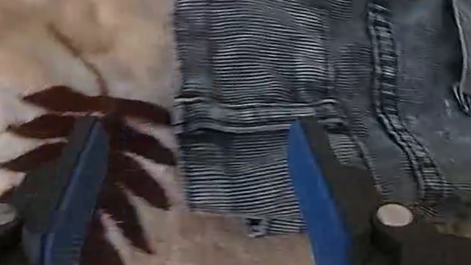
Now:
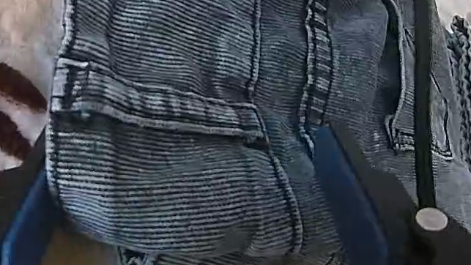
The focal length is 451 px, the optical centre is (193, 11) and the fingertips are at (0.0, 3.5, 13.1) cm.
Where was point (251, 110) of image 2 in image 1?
[329, 104]
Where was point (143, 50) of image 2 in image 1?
[238, 77]
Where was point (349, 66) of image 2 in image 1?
[409, 53]
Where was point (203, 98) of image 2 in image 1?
[284, 105]
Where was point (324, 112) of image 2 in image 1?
[395, 93]
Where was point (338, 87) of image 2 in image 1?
[402, 71]
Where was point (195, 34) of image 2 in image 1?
[277, 56]
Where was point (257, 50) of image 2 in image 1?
[329, 56]
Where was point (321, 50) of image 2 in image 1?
[384, 44]
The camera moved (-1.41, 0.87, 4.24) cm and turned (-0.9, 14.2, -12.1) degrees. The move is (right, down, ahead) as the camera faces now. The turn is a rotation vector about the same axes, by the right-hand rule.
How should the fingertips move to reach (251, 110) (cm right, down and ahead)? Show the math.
Match in image 1: (329, 104)
Lens distortion: too large to triangulate
Depth ≈ 12.6 cm
Right of the camera ≈ 1.7 cm
Down from the camera ≈ 2.9 cm
Offset = (right, down, depth) - fingertips = (1.7, 2.9, 12.6) - (0.0, 3.5, 13.1) = (1.7, -0.6, -0.5) cm
Between the fingers? yes
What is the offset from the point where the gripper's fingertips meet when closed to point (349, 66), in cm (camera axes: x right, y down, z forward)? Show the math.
Match in image 1: (409, 53)
Lens distortion: too large to triangulate
Depth ≈ 16.2 cm
Right of the camera ≈ 5.9 cm
Down from the camera ≈ 2.1 cm
Offset = (right, down, depth) - fingertips = (5.9, 2.1, 16.2) - (0.0, 3.5, 13.1) = (5.9, -1.4, 3.1) cm
Between the fingers? no
